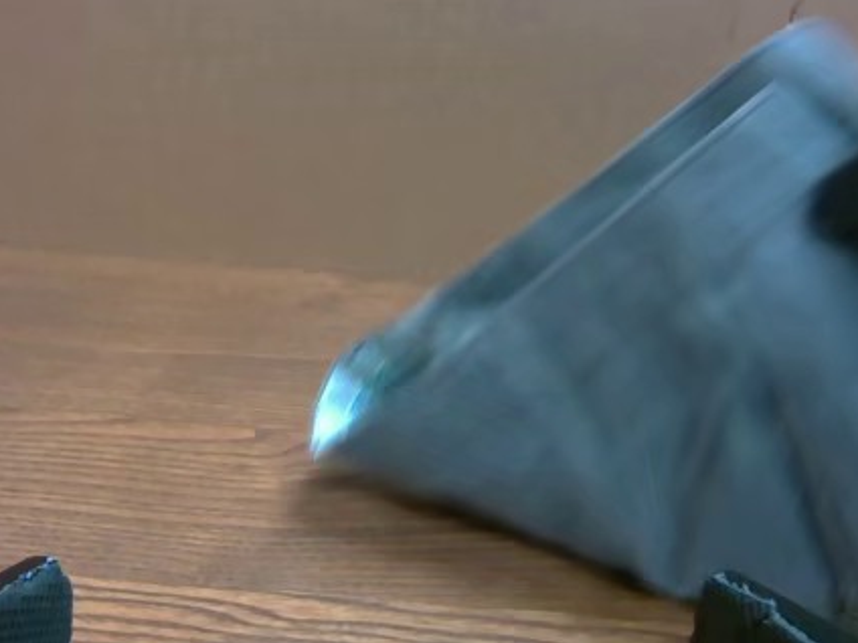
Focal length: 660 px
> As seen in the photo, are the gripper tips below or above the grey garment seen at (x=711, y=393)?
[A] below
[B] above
A
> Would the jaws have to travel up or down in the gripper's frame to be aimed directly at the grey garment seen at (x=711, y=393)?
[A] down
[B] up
A
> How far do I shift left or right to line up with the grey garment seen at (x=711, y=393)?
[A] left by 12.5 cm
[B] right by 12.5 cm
B
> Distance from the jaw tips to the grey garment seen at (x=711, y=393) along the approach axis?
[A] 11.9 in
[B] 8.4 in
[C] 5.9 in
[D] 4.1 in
C
